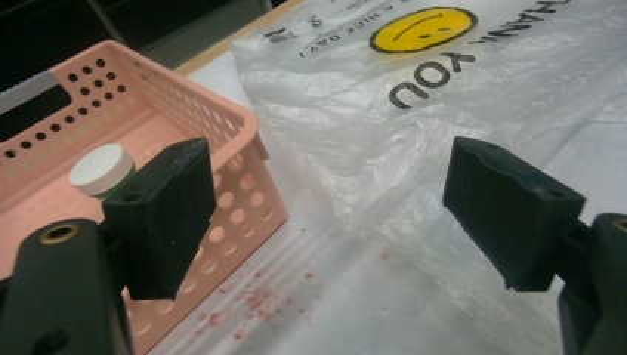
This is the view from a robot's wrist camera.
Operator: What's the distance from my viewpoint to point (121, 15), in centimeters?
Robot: Point (121, 15) sits about 138.0 centimeters away.
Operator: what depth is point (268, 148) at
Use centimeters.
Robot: 27.7 centimeters, roughly.
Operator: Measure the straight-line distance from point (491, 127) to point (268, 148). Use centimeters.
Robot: approx 17.3 centimeters
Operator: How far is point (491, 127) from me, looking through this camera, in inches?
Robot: Around 8.9 inches.
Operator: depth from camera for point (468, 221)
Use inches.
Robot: Maybe 3.8 inches.
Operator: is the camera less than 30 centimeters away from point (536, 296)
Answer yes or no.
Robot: yes
